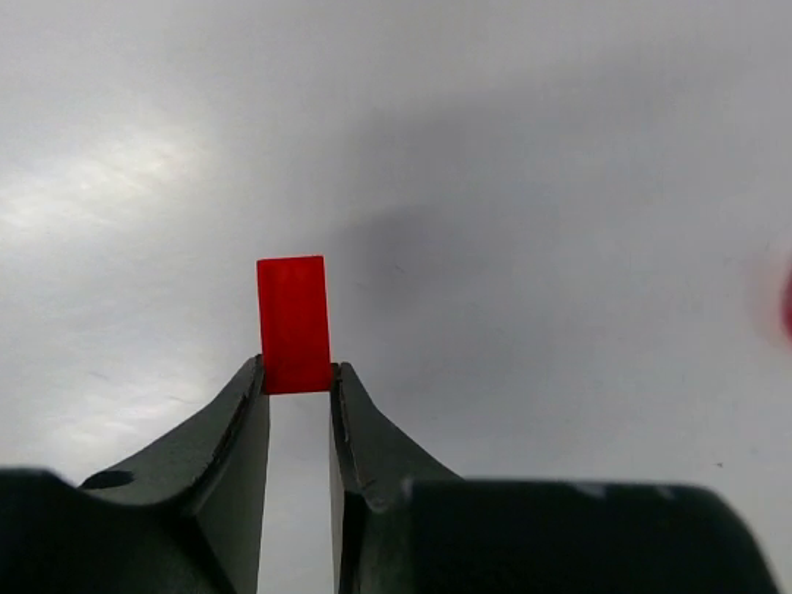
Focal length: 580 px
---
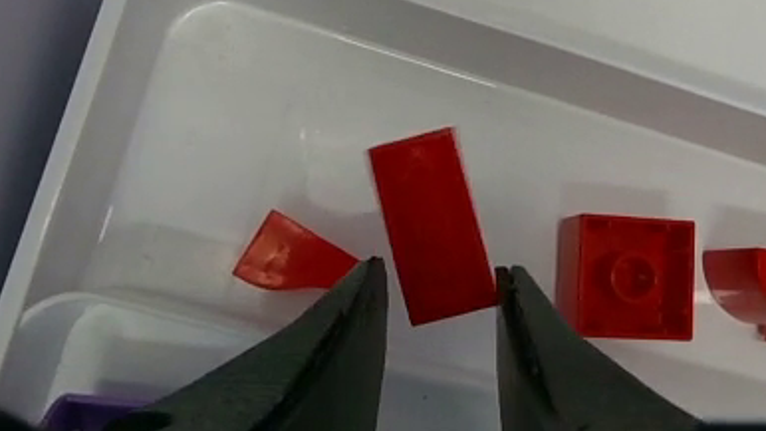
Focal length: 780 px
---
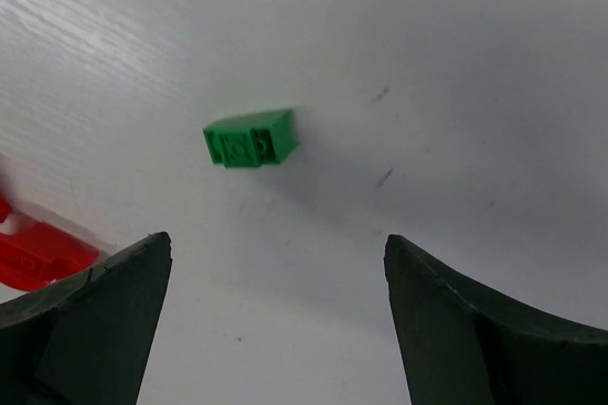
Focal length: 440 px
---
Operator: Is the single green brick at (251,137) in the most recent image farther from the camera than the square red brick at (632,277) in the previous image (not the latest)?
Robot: no
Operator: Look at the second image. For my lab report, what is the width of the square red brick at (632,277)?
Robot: approx. 35 mm
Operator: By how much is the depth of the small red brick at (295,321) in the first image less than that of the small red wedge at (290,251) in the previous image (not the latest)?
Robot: 71 mm
